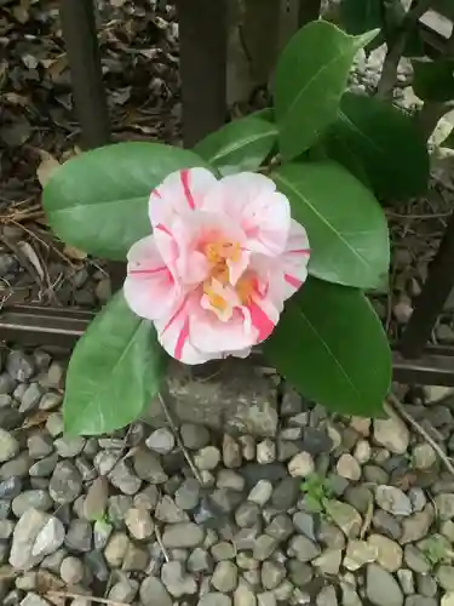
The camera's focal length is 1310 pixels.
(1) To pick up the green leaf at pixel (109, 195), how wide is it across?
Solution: 4.7 cm.
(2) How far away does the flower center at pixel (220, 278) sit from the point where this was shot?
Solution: 57.5 cm.
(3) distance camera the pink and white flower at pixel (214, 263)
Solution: 57.2 cm.
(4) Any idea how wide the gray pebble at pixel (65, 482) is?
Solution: 2.3 cm.
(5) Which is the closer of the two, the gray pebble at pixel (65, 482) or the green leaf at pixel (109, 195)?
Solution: The green leaf.
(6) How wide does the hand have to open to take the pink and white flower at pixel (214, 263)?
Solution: 8.6 cm.
